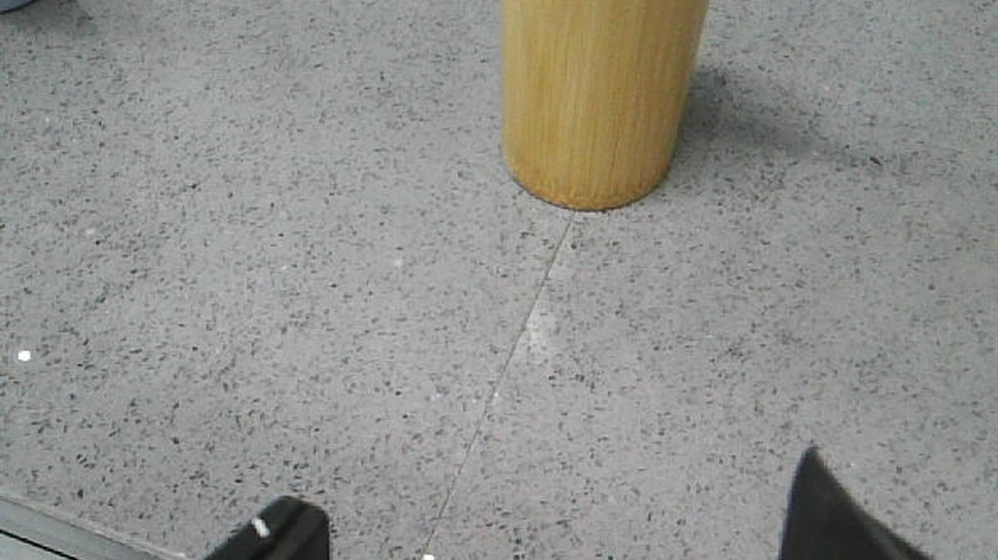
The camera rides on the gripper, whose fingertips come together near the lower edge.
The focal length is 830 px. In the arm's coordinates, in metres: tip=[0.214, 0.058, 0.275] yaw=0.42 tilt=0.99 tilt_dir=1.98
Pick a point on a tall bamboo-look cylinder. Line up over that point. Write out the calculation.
Tall bamboo-look cylinder: at (602, 14)
Going straight down, the gripper lands: below the image
Error right in the image ≈ 0.022 m
Error up in the image ≈ 0.214 m
Image right, in the arm's axes = (cos(yaw), sin(yaw)) = (cos(0.42), sin(0.42)) = (0.913, 0.408)
Image up, in the arm's axes = (-sin(yaw), cos(yaw)) = (-0.408, 0.913)
Move = error right × image right + error up × image up = 0.022 × (0.913, 0.408) + 0.214 × (-0.408, 0.913) = (-0.067, 0.204) m
Goal = tip + move = (0.214, 0.058) + (-0.067, 0.204) = (0.147, 0.262) m
Length of the move = √((-0.067)² + 0.204²) = 0.215 m
Lined up before the move (within 0.02 m)? 0.215 ≥ 0.02, so no
